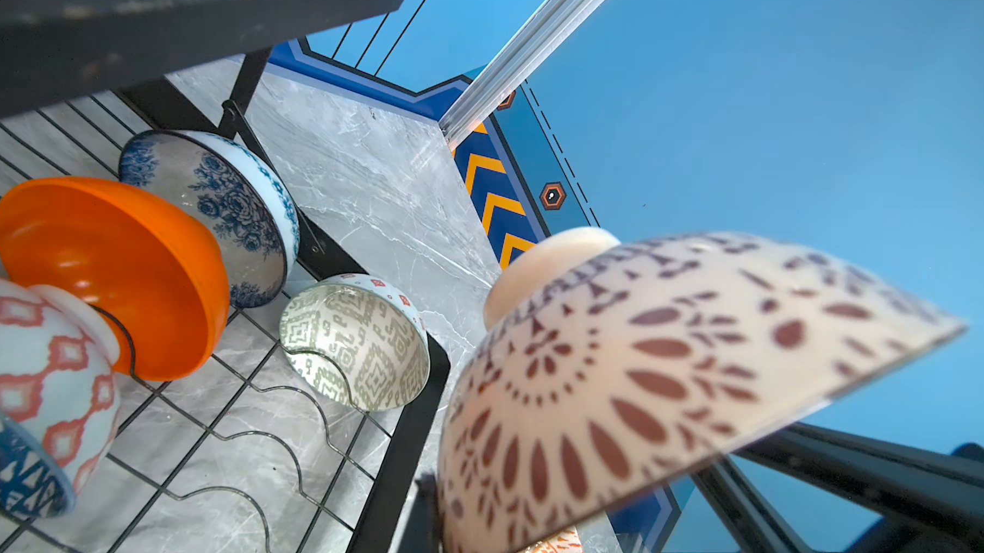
from the camera's view, the orange bowl at 113,282 is, relative to the pale green bowl at 356,344, on the left.
Toward the pale green bowl at 356,344, the floral bowl at 214,215 must move in the image in this vertical direction: down.
Toward the floral bowl at 214,215, the orange bowl at 113,282 needs a camera-frame move of 1.3 cm right, 4.9 cm up and 7.0 cm forward.
